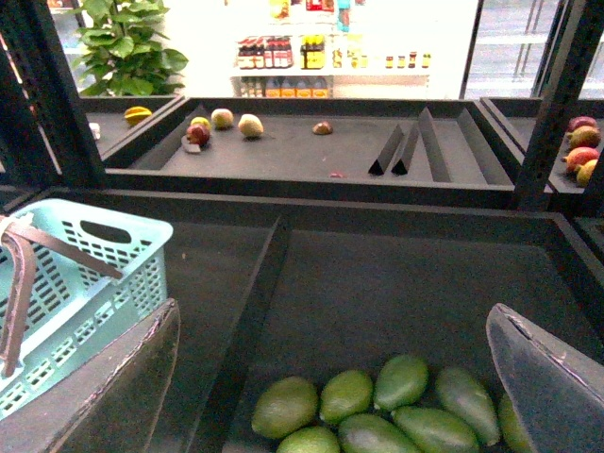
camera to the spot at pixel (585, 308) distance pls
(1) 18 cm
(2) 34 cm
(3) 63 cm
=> (3) 63 cm
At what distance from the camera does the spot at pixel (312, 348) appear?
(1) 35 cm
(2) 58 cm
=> (2) 58 cm
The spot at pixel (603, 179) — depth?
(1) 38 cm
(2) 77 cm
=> (2) 77 cm
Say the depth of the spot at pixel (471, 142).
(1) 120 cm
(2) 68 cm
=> (1) 120 cm
